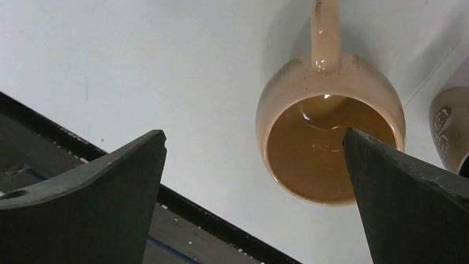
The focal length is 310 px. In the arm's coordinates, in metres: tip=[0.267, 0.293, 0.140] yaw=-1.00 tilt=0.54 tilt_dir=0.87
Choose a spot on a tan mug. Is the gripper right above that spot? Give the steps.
Tan mug: pixel (327, 92)
Going straight down, the gripper lands at: (268, 98)
Offset right in the image ≈ 0.034 m
Offset up in the image ≈ 0.011 m
Image right, in the arm's axes = (cos(yaw), sin(yaw)) = (cos(-1.00), sin(-1.00)) = (0.540, -0.841)
Image up, in the arm's axes = (-sin(yaw), cos(yaw)) = (0.841, 0.540)
Move = offset right * image right + offset up * image up = 0.034 * (0.540, -0.841) + 0.011 * (0.841, 0.540) = (0.028, -0.023) m
New position = tip + move = (0.267, 0.293) + (0.028, -0.023) = (0.295, 0.270) m
Length of the move = sqrt(0.028^2 + (-0.023)^2) = 0.036 m
Lined up (within 0.02 m)? 0.036 >= 0.02, so no
